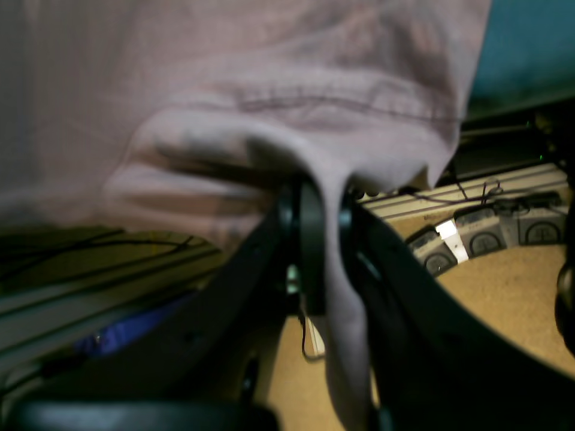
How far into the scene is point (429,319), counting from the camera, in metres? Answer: 0.058 m
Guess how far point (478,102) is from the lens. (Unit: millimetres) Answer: 155 mm
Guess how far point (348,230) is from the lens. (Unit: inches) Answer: 3.7 in
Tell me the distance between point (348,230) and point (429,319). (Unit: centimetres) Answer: 4.0 cm
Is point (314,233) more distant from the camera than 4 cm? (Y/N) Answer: Y
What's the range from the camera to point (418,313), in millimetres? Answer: 59 mm
